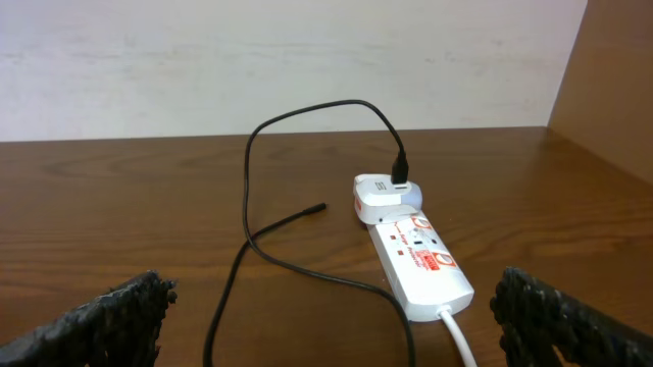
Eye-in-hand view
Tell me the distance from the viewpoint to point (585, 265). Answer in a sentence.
The range from the camera to point (585, 265) is 0.324 m.

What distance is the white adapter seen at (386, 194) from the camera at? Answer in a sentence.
From the lens, the white adapter seen at (386, 194) is about 0.349 m away.

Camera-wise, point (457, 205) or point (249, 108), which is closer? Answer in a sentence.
The nearer to the camera, of point (457, 205) and point (249, 108), is point (457, 205).

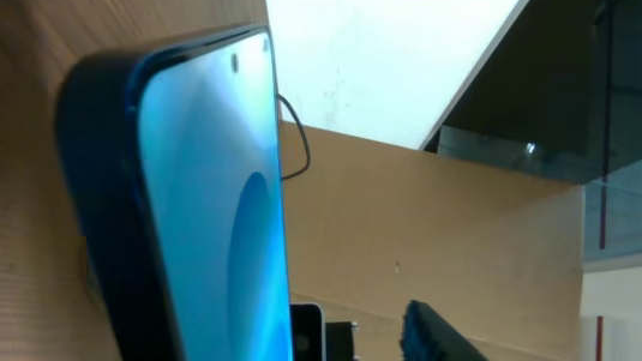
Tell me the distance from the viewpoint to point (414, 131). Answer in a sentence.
The range from the camera to point (414, 131) is 0.916 m.

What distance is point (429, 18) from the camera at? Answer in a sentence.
From the lens, point (429, 18) is about 0.565 m away.

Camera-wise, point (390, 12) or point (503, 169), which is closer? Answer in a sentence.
The nearer to the camera, of point (390, 12) and point (503, 169), is point (390, 12).

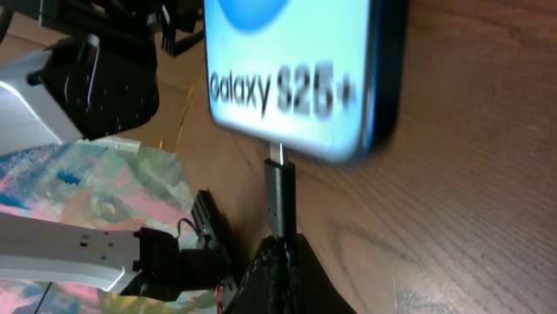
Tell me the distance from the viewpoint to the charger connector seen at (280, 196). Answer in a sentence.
The range from the camera to the charger connector seen at (280, 196) is 0.086 m.

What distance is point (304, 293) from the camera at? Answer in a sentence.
From the lens, point (304, 293) is about 0.065 m away.

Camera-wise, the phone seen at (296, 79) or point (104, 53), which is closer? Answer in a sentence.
The nearer to the camera, of the phone seen at (296, 79) and point (104, 53), is the phone seen at (296, 79).

